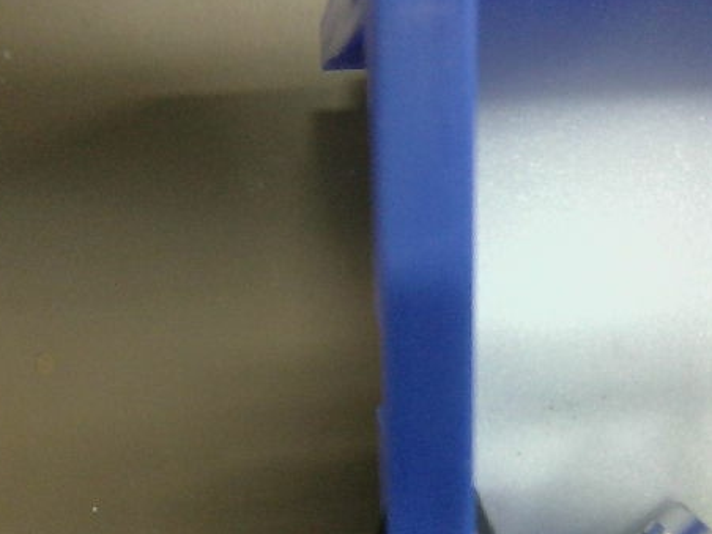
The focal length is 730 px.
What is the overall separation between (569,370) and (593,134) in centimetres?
7.6

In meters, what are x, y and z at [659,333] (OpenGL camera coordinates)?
(0.100, -0.022, -0.238)

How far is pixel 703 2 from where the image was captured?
0.215 m

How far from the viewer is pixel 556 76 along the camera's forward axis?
0.717ft

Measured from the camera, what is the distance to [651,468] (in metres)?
0.248

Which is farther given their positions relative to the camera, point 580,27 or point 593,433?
point 593,433

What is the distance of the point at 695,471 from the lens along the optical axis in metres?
0.249

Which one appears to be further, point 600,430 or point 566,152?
point 600,430

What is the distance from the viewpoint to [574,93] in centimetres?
22.0

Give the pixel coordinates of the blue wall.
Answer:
(424,361)

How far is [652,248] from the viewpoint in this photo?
23.1cm

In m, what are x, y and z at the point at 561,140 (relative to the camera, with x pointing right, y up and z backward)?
(0.062, 0.038, -0.223)

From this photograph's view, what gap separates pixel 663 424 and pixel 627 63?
0.391ft

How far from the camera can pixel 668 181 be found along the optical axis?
226mm

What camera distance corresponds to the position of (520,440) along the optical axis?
24.4 cm

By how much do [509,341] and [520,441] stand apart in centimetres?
3.6

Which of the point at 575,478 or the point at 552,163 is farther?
the point at 575,478

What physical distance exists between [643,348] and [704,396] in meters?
0.029
